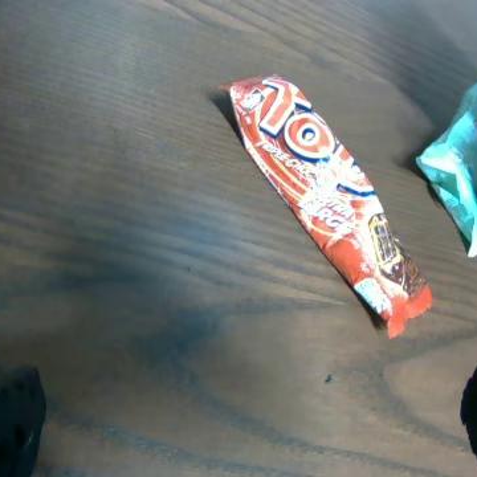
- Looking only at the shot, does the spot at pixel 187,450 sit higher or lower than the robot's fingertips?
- Lower.
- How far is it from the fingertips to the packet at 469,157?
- 25.6 cm.
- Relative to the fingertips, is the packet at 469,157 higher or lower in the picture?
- Higher.
